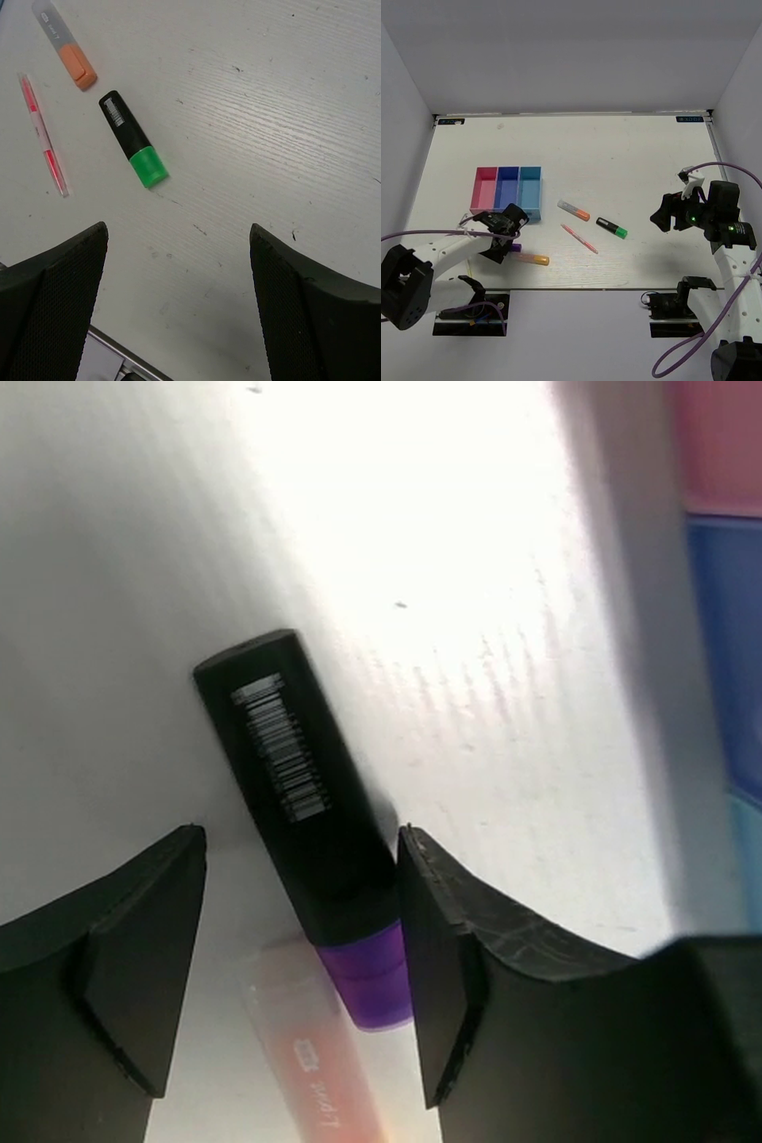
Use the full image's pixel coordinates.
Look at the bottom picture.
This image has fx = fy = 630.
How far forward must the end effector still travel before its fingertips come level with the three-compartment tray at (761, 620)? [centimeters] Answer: Roughly 2.3 centimeters ahead of the tips.
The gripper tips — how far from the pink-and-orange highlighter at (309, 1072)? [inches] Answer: The pink-and-orange highlighter at (309, 1072) is 3.4 inches away.
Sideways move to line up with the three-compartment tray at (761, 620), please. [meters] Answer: Around 0.096 meters right.
